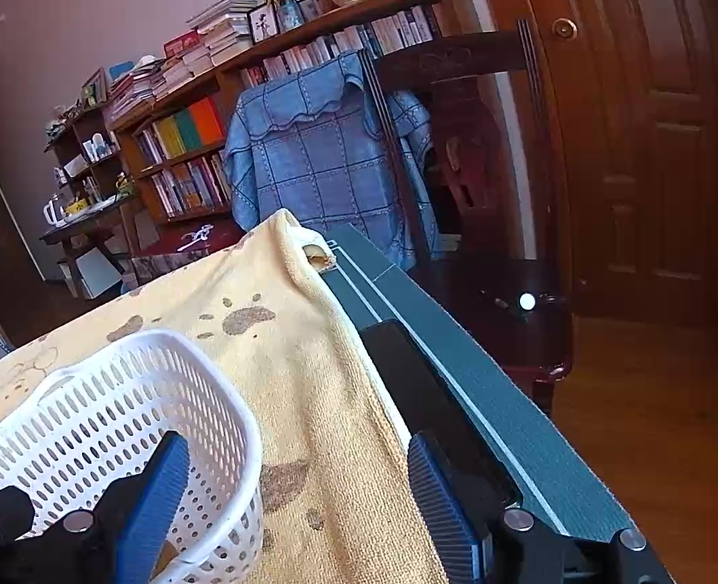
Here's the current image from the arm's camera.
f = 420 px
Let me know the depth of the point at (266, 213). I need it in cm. 123.0
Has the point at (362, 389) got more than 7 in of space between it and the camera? Yes
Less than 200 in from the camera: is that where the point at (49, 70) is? Yes
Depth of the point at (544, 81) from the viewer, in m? 0.747
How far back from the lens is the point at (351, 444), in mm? 200
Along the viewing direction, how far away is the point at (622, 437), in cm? 88.4
